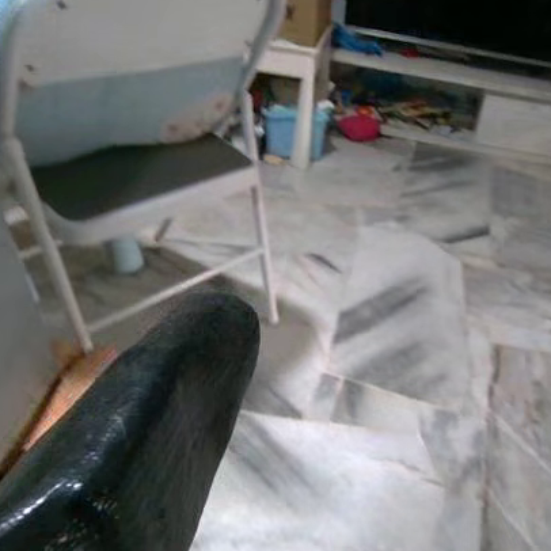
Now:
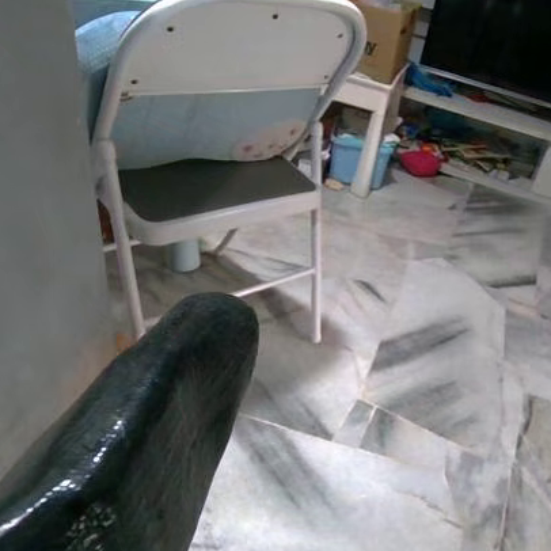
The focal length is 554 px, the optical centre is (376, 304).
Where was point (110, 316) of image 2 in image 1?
[44, 324]
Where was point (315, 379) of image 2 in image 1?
[277, 359]
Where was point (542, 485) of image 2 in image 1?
[518, 430]
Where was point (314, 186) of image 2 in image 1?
[250, 162]
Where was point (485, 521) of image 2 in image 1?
[465, 475]
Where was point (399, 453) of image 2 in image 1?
[372, 421]
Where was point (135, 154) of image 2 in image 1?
[46, 148]
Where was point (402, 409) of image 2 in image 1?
[369, 376]
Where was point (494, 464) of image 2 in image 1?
[468, 418]
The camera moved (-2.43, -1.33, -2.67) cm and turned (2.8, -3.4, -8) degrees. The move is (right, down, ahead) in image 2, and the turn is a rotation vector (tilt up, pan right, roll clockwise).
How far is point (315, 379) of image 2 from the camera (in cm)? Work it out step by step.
In image 1: (277, 359)
Lens distortion: small
With the camera's turn undone = (277, 359) rotated by (-2.8, 3.4, 8) degrees = (302, 374)
Disparity in x = 302 - 315 = -13 px
Pixels from centre = 302 - 376 = -74 px
Depth = (focal length * move right - pixels from centre * move ahead) / disparity = (554 * (-2.43) - (-74) * (-2.67)) / (-13) = (-1346.22 - 197.58) / (-13) = -1543.8 / (-13) = 118.8 cm
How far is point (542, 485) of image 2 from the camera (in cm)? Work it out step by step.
In image 1: (518, 430)
Lens distortion: small
With the camera's turn undone = (518, 430) rotated by (-2.8, 3.4, 8) degrees = (534, 483)
Disparity in x = 534 - 542 = -8 px, too small to triangulate
Depth ~ 110.8 cm
